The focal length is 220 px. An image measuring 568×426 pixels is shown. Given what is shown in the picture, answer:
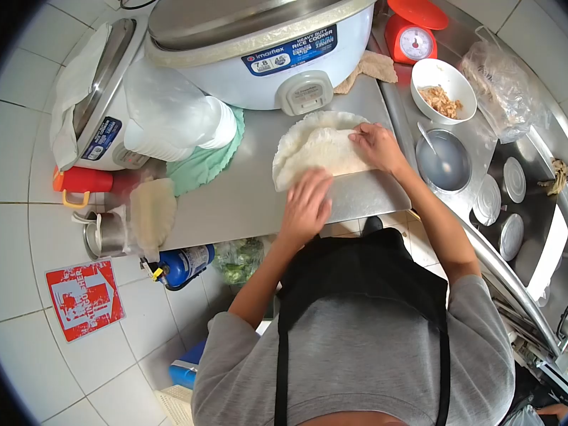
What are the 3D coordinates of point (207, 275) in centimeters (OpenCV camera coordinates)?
(-46.0, 36.7, 119.7)

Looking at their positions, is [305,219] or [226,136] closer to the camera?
[305,219]

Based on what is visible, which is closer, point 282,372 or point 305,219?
point 282,372

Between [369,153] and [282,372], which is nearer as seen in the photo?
[282,372]

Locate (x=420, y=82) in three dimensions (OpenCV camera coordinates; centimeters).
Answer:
(36.2, -36.3, 42.9)

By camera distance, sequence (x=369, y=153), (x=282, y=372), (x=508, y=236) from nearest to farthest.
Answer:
1. (x=282, y=372)
2. (x=369, y=153)
3. (x=508, y=236)

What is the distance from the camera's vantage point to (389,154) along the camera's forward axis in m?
0.327

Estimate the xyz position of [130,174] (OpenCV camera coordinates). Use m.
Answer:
(-0.576, -0.146, 0.655)

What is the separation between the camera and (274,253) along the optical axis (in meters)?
0.377

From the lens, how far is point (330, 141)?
40.4cm

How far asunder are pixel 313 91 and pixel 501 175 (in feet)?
2.469

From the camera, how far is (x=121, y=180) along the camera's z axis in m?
0.633

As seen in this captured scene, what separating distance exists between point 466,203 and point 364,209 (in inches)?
11.78

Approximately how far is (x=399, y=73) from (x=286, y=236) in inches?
18.63

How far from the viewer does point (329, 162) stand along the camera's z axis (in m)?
0.404

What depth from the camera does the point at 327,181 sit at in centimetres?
37.5

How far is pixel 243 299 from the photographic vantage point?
14.45 inches

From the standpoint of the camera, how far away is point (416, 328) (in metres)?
0.184

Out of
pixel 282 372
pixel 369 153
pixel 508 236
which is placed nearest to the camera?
pixel 282 372

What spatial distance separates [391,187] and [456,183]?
192mm

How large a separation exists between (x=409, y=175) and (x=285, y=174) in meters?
0.232

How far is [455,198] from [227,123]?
0.565 m

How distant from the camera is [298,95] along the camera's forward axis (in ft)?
1.073
